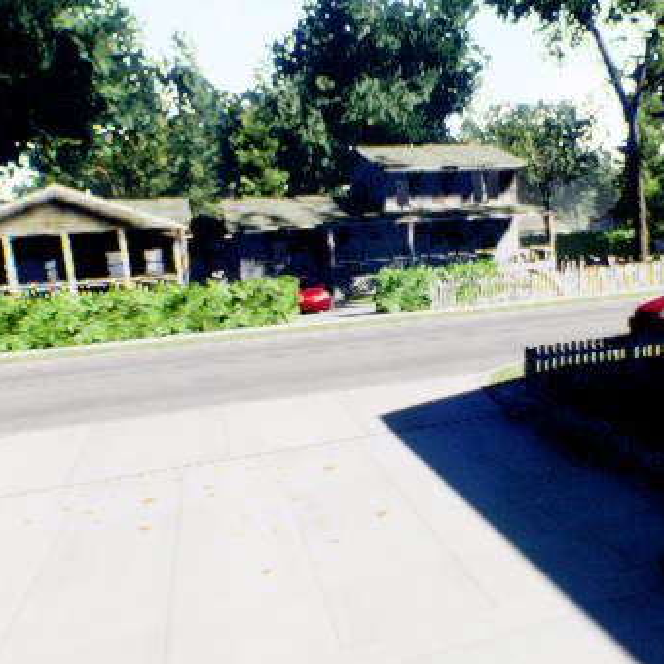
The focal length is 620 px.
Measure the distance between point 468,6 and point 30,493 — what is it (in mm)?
60512

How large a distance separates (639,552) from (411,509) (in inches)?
97.7

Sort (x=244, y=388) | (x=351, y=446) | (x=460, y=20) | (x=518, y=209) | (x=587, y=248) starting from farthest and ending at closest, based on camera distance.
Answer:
(x=587, y=248) > (x=460, y=20) > (x=518, y=209) > (x=244, y=388) > (x=351, y=446)

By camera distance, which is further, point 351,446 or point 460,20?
point 460,20

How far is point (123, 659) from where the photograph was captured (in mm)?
4965

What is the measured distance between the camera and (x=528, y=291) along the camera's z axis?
26996 millimetres

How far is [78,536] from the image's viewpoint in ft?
24.2

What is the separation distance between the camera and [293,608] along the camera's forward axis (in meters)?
5.29

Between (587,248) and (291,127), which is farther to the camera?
(587,248)

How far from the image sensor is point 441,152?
46.7 metres

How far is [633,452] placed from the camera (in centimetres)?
709

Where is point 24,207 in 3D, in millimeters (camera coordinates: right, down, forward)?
(-14287, -5925, 32664)

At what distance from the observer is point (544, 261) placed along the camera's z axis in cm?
4068

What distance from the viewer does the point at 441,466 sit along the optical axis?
319 inches

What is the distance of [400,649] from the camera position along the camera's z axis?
4.53 metres

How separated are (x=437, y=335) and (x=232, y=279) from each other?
134ft

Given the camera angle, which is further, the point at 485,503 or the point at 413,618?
the point at 485,503

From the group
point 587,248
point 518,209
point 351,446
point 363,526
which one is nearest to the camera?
point 363,526

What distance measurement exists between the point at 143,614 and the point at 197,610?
46 centimetres

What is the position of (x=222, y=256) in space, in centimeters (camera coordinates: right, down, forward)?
(-992, -726, 6241)

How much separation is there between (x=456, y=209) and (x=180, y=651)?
4089 centimetres

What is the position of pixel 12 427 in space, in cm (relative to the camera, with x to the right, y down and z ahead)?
(-579, 179, 1270)

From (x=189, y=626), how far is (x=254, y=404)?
24.2 feet
